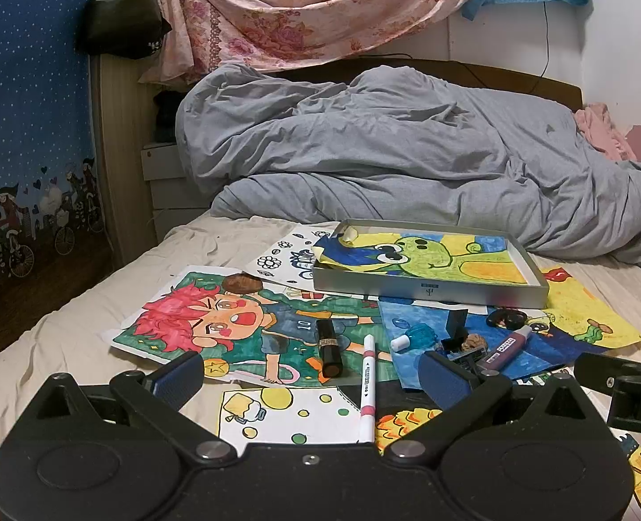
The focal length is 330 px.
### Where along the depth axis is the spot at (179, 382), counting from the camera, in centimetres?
10.7 centimetres.

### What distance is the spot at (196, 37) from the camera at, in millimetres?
1062 millimetres.

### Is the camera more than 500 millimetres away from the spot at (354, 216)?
Yes.

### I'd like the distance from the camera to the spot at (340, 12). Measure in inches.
40.0 inches.

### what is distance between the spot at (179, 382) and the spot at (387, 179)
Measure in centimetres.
66.7 centimetres.

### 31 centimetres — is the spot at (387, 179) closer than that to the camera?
No.

